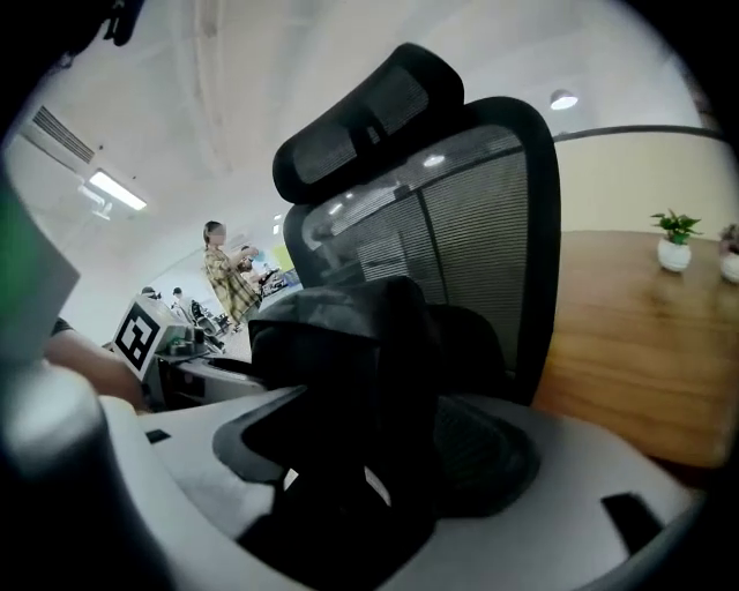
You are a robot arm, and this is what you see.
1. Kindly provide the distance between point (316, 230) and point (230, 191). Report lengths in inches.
Around 160 inches.
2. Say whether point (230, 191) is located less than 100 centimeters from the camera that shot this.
No.
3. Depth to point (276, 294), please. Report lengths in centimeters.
Around 124 centimeters.
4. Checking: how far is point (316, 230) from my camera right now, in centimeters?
Around 36 centimeters.
